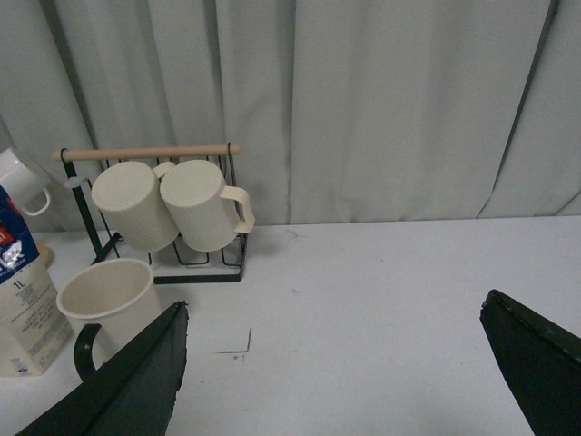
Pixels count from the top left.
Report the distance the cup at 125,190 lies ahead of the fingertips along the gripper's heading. 30.0 cm
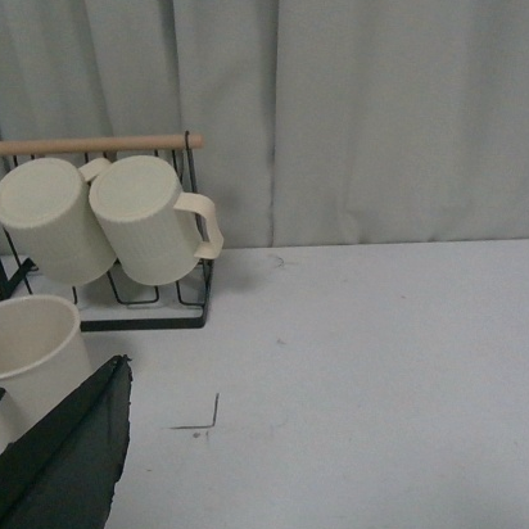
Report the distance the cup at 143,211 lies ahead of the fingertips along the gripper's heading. 29.0 cm
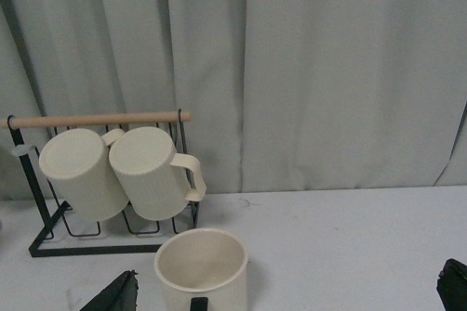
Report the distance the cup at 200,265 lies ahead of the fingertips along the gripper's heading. 25.8 cm
